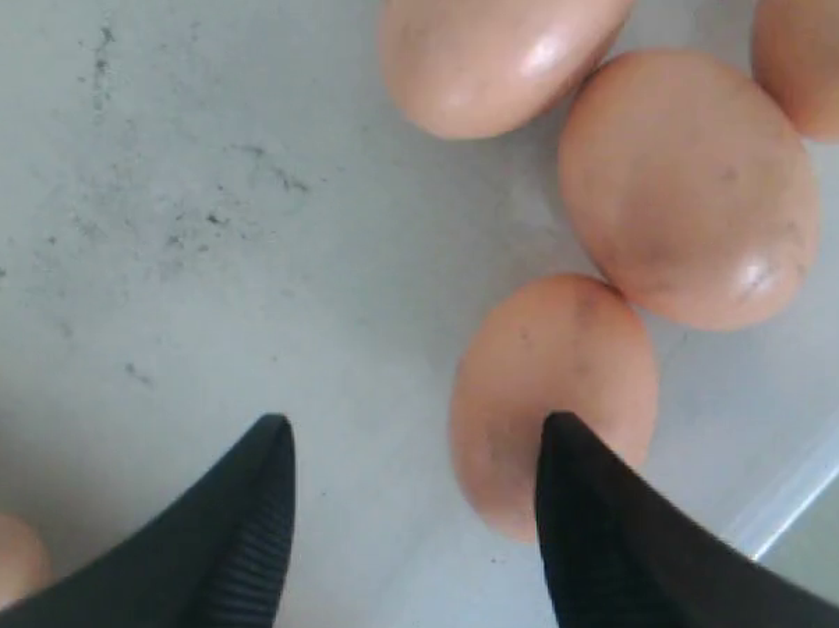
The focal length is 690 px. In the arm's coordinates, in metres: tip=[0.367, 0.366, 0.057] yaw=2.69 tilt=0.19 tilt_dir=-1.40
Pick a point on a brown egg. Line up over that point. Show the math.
Brown egg: pixel (689, 183)
Where the gripper would land: (439, 364)
Offset right in the picture: about 0.044 m
Offset up in the picture: about 0.049 m
Picture right, in the arm's axes = (cos(yaw), sin(yaw)) = (cos(2.69), sin(2.69)) = (-0.900, 0.436)
Picture up, in the arm's axes = (-sin(yaw), cos(yaw)) = (-0.436, -0.900)
Move = offset right * picture right + offset up * picture up = 0.044 * (-0.900, 0.436) + 0.049 * (-0.436, -0.900) = (-0.061, -0.025) m
Goal = tip + move = (0.367, 0.366) + (-0.061, -0.025) = (0.306, 0.341) m
Distance to move = sqrt((-0.061)^2 + (-0.025)^2) = 0.066 m
Lined up before moving (within 0.02 m)? 0.066 >= 0.02, so no
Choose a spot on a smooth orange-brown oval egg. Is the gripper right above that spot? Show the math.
Smooth orange-brown oval egg: pixel (481, 52)
Where the gripper would land: (439, 364)
Offset right in the picture: about 0.007 m
Offset up in the picture: about 0.070 m
Picture right, in the arm's axes = (cos(yaw), sin(yaw)) = (cos(2.69), sin(2.69)) = (-0.900, 0.436)
Picture up, in the arm's axes = (-sin(yaw), cos(yaw)) = (-0.436, -0.900)
Move = offset right * picture right + offset up * picture up = 0.007 * (-0.900, 0.436) + 0.070 * (-0.436, -0.900) = (-0.037, -0.060) m
Goal = tip + move = (0.367, 0.366) + (-0.037, -0.060) = (0.330, 0.306) m
Distance to move = sqrt((-0.037)^2 + (-0.060)^2) = 0.070 m
Lined up (within 0.02 m)? 0.070 >= 0.02, so no
